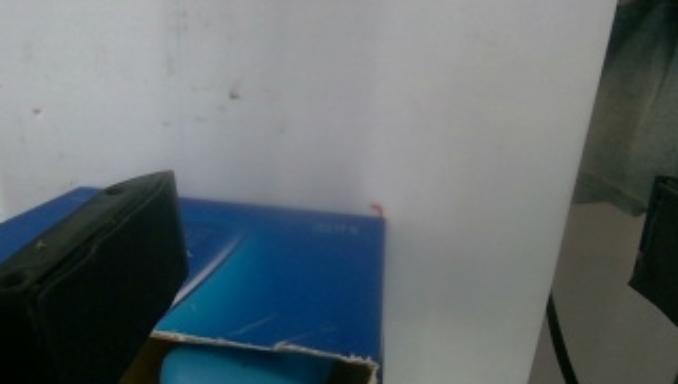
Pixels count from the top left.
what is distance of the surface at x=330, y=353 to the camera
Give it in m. 0.209 m
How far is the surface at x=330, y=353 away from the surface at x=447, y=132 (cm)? 18.6 cm
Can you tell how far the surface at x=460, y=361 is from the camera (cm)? 39.7 cm
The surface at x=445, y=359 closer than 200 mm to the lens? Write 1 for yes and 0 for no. 0
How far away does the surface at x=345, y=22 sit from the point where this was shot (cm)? 31.2 cm
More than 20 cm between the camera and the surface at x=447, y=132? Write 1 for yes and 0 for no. 1
